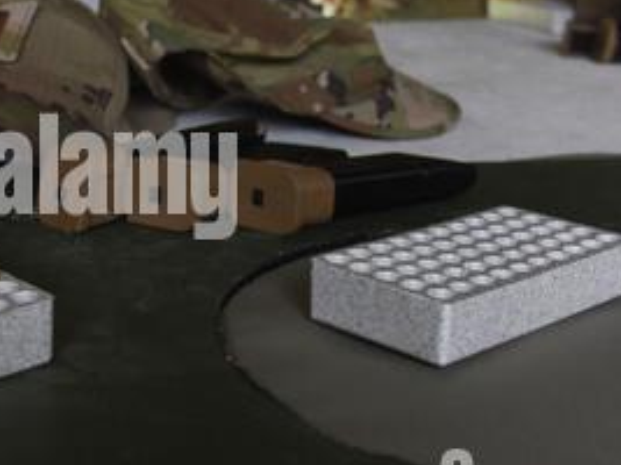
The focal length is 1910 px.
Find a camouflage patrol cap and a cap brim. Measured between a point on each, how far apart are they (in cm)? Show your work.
Camouflage patrol cap: at (261, 52), depth ≈ 107.4 cm
Cap brim: at (396, 110), depth ≈ 108.4 cm
Gap in the image plane ≈ 8.4 cm
Depth gap = 108.4 - 107.4 = 1.0 cm
Distance = √(gap in the image plane² + depth gap²) = √(8.4² + 1.0²) = 8.5 cm
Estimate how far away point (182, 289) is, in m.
0.793
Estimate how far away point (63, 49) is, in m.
1.022
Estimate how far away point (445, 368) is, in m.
0.718
